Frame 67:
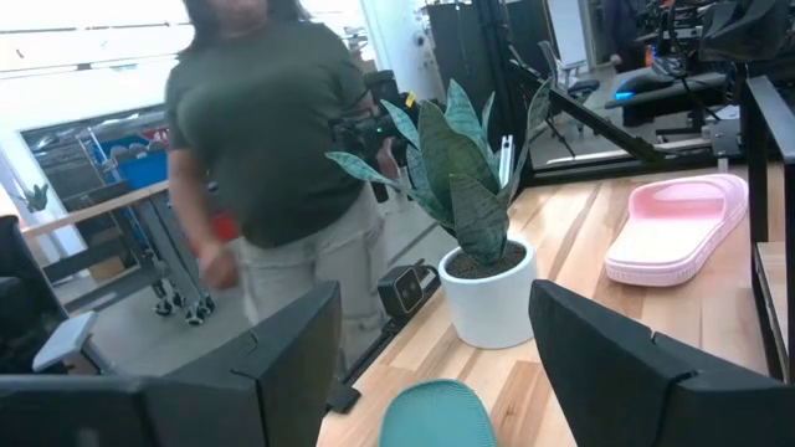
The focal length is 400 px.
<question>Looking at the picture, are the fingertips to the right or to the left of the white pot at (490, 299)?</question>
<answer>left</answer>
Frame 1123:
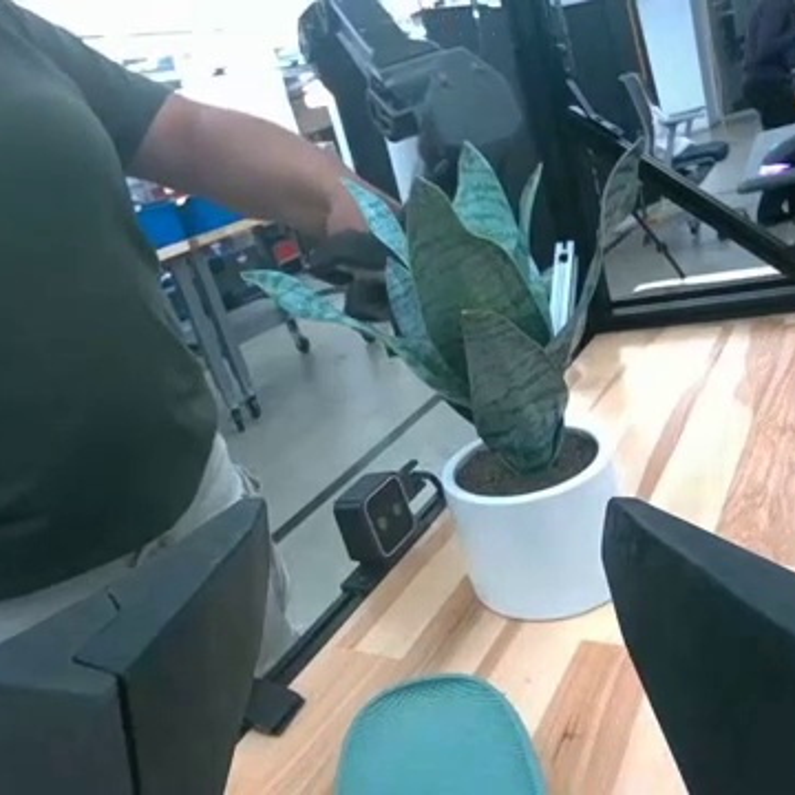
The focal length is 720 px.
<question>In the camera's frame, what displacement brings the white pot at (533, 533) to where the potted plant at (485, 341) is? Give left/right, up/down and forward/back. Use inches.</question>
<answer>left 1.2 inches / up 3.7 inches / back 1.5 inches</answer>
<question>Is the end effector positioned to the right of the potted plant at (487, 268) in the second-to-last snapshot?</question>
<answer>no</answer>
